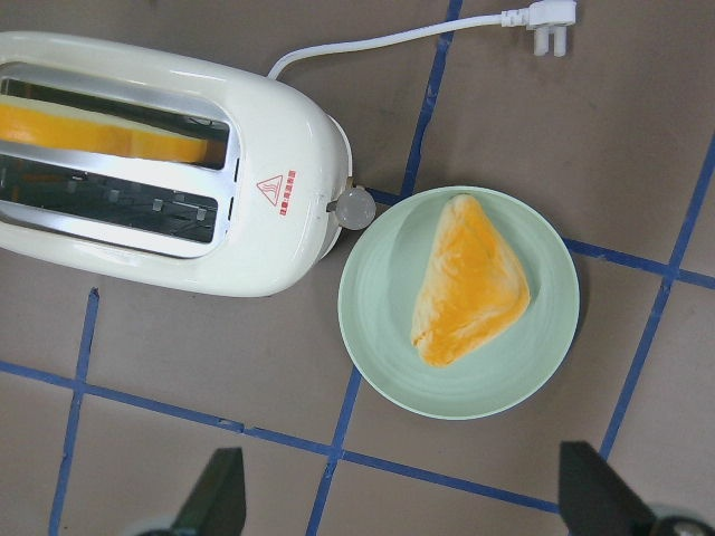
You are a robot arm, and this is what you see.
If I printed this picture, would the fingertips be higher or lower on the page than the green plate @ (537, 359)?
Lower.
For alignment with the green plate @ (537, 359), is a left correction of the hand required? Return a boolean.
false
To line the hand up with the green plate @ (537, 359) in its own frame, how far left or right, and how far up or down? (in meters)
Right 0.14 m and down 0.05 m.
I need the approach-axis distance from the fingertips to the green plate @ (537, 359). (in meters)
0.28 m.
